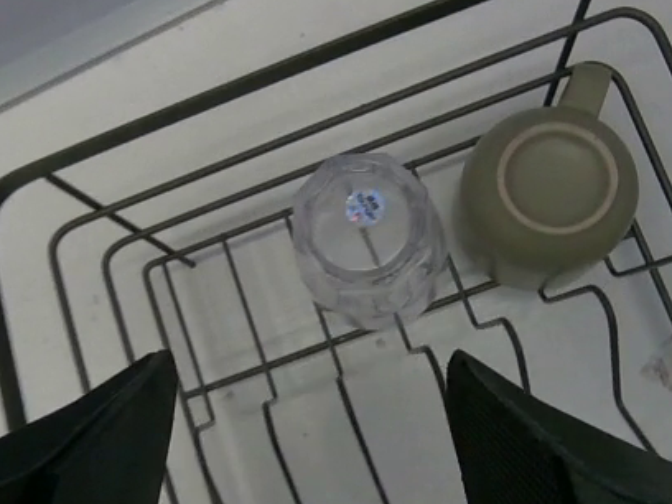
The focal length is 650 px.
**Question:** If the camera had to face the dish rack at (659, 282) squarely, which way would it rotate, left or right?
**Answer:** right

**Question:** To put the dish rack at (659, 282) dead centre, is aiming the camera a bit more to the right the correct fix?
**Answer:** yes

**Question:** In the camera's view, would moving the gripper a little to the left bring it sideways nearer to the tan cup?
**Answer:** no

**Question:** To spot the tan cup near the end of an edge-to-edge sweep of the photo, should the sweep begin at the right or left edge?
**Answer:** left

